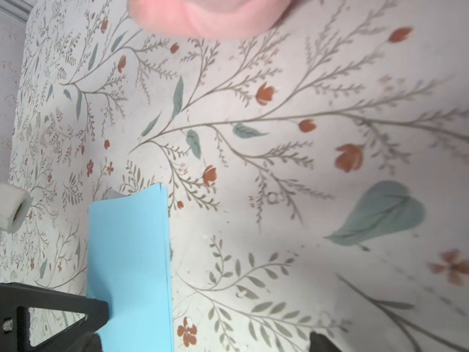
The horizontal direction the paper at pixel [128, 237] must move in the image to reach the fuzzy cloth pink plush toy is right.
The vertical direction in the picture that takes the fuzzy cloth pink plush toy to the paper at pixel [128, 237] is down.
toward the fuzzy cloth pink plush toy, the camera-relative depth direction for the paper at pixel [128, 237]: closer
